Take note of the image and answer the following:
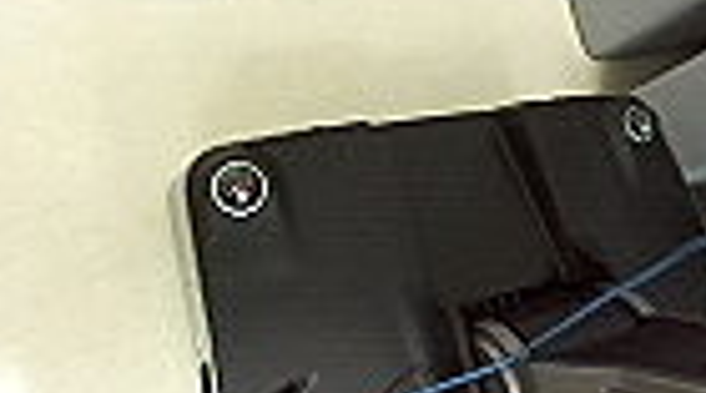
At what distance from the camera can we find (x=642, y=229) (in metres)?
0.569

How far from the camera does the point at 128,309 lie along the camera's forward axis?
68.0cm

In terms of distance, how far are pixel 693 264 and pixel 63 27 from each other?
0.968 meters

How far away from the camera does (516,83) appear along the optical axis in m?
0.939

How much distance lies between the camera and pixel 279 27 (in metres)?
0.823

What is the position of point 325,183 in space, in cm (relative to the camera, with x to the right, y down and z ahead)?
(-2.9, -1.3, 48.9)

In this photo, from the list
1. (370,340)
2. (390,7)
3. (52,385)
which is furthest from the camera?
(390,7)

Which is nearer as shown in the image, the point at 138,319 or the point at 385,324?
the point at 385,324

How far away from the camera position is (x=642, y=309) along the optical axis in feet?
1.375

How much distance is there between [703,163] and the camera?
719mm

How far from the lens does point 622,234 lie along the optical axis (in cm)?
55.7

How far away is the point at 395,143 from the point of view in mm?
563

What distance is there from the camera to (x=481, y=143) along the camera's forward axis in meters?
0.597

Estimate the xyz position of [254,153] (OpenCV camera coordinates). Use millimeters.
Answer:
(-100, -44, 477)

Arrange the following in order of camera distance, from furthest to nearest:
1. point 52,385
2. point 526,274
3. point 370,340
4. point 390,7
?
point 390,7 → point 52,385 → point 526,274 → point 370,340

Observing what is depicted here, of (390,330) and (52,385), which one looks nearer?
(390,330)

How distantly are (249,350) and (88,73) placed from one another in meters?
0.543

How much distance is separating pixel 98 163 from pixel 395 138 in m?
0.456

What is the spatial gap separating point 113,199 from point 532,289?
0.602 meters

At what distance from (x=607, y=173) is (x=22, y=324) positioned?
2.667 ft

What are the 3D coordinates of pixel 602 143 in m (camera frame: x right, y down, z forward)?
(0.331, -0.070, 0.592)

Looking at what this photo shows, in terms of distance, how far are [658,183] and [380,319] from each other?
0.435 meters

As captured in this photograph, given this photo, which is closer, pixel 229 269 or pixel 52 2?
pixel 229 269
